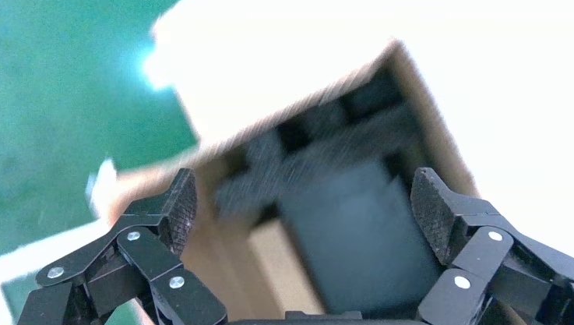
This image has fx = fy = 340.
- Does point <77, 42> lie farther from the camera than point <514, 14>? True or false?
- True.
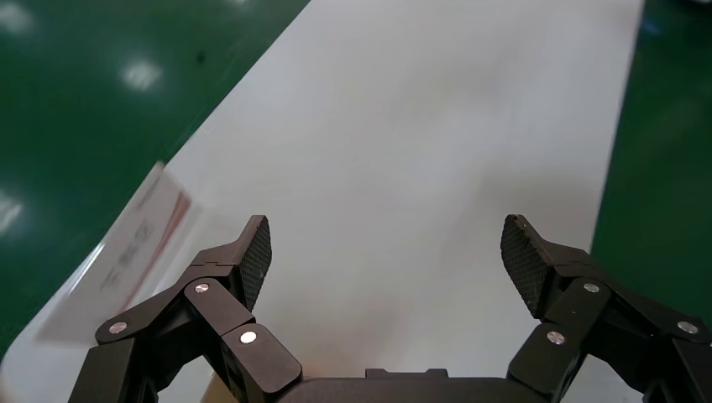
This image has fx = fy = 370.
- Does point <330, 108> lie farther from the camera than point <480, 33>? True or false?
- False.
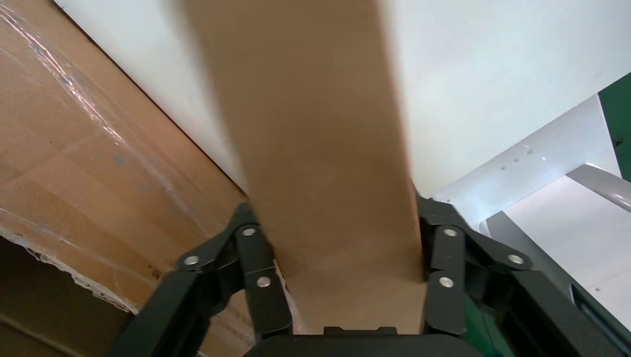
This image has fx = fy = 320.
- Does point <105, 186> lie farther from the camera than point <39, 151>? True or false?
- True.
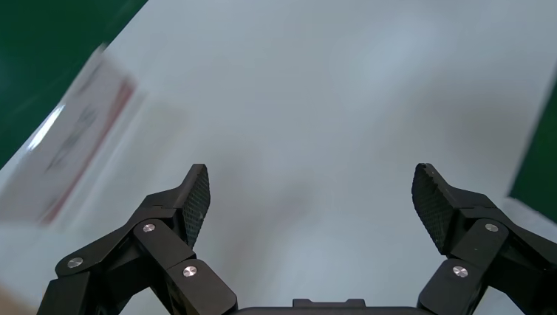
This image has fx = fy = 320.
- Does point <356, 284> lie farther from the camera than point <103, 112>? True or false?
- True.
